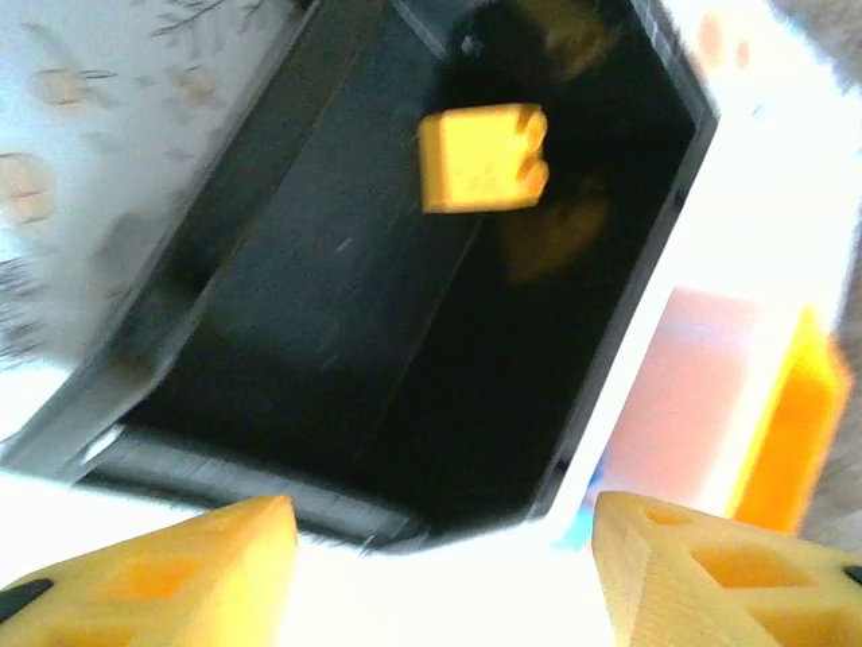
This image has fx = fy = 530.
### Figure out whether the orange-yellow lego at (484, 161) lies left or right of the hand.
right

### wrist view, how much up or down to line the jaws with the orange-yellow lego at (484, 161)? Give it in cm. Use signs: + is down.
-4.4

### Tell me if the tool tip is pointed at the black bin at (311, 310) with no more than 3 cm of miss.
No

### In gripper-forward terms, how far away is the black bin at (311, 310) from the tips? Give it in cm.
9.2

### fingertips to the orange-yellow lego at (484, 161), forward component along the gripper's axis only? Give it in cm.
11.6

